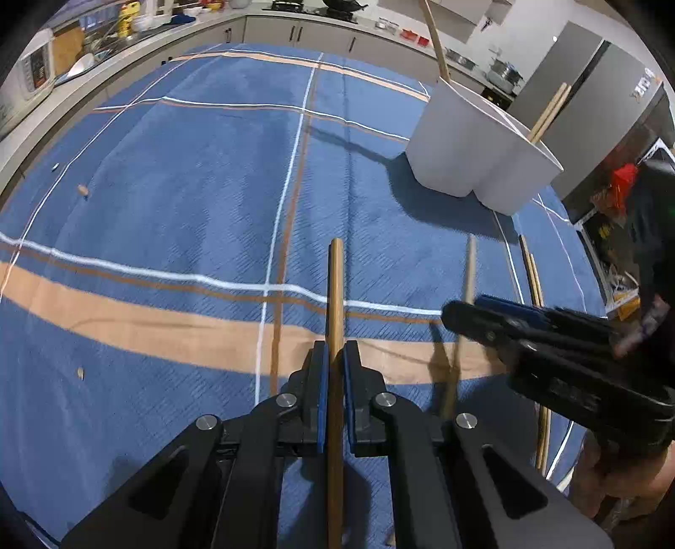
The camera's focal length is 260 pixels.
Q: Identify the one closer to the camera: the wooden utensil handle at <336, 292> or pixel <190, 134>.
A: wooden utensil handle at <336, 292>
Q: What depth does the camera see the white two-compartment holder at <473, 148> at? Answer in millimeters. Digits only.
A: 168
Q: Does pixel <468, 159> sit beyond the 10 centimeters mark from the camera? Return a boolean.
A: true
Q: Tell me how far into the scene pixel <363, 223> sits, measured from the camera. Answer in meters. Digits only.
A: 0.176
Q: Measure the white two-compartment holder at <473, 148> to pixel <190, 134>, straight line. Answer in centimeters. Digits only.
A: 23.8
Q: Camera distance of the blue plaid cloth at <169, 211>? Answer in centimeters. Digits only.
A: 13.8
